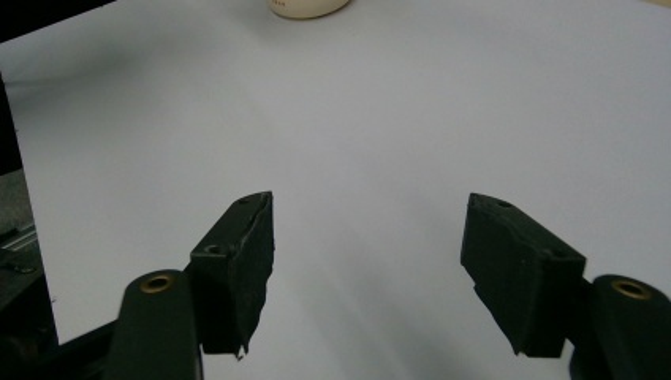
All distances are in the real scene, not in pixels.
Measure how far point (x=443, y=293) and point (x=524, y=311) are from each other.
about 103 millimetres
distance camera point (x=443, y=293)
about 172 millimetres
What's the as-the-crow-flies distance from point (x=336, y=227) to point (x=505, y=225)?
about 132 millimetres
How much more distant from the viewpoint is point (x=328, y=298) than point (x=524, y=311)?
about 107 millimetres
Point (x=56, y=34) and point (x=412, y=133): which is further from the camera?
point (x=56, y=34)
Straight-line distance, point (x=412, y=133) to point (x=328, y=298)?
about 128 millimetres
Are the camera and point (x=505, y=225) more than 130 millimetres apart?
no
